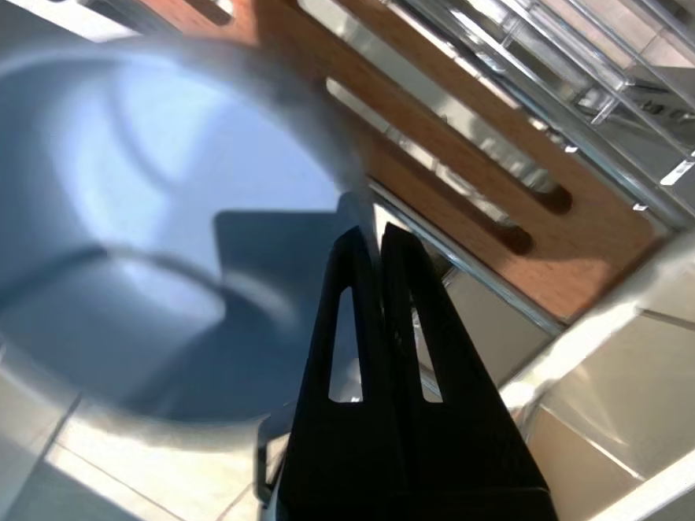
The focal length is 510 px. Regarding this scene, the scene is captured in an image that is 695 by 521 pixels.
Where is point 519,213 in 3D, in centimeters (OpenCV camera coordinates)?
(5.4, -1.5, 16.2)

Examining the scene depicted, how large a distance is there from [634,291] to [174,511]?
1.119 meters

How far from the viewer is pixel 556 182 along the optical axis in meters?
0.159

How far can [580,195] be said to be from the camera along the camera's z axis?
15.7 centimetres

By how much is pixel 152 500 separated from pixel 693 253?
1.142 meters

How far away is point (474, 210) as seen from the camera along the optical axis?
16.7 centimetres

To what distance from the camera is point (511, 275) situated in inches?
6.70

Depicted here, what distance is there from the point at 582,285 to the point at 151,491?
109.5 cm

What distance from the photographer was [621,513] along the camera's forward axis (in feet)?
0.640

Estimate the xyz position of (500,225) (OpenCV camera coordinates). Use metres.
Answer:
(0.050, -0.011, 0.168)

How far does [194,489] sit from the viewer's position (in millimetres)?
1017

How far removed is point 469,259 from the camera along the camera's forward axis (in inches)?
6.82

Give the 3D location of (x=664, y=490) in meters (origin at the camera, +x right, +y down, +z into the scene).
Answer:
(0.117, 0.085, 0.190)

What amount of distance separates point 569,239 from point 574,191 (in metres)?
0.016

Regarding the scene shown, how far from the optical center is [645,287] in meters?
0.161

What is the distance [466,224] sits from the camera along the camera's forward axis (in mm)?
166
